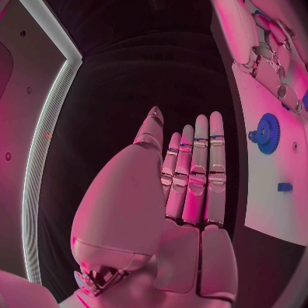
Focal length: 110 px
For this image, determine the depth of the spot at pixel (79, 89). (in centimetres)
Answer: 94.6 cm
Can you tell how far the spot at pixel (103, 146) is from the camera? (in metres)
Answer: 0.684 m
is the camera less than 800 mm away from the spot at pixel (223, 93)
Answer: Yes
